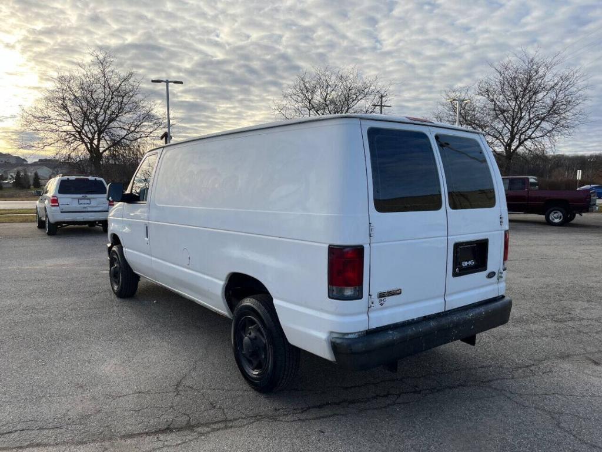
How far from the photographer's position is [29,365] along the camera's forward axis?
3980 millimetres

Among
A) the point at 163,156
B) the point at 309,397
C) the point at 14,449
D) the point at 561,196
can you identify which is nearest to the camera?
the point at 14,449

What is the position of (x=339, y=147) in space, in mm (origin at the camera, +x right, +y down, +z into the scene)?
(252, -514, 2881)

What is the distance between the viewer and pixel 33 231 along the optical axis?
1467cm

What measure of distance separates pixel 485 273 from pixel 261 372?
2.00 meters

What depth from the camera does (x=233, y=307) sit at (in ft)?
13.1

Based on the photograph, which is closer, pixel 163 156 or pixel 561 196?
pixel 163 156

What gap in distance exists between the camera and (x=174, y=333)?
4816 millimetres

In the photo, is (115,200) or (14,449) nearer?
(14,449)

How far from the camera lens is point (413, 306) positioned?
3.14 m

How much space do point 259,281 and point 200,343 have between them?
1523 millimetres

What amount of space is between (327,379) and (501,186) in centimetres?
227

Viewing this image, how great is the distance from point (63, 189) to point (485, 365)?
42.2 ft

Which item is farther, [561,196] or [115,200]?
[561,196]

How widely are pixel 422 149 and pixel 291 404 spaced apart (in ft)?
7.05

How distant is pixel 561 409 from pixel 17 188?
70.8 m

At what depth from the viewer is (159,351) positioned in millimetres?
4309

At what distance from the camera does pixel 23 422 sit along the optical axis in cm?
303

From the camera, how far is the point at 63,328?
4973 millimetres

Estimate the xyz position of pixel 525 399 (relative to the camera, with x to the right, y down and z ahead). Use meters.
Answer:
(1.71, 1.32, 3.35)

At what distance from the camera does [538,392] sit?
347 cm

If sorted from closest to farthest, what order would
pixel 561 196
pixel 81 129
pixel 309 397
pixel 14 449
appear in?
pixel 14 449
pixel 309 397
pixel 561 196
pixel 81 129

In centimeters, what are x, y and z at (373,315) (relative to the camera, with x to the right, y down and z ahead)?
(48, 59, 290)
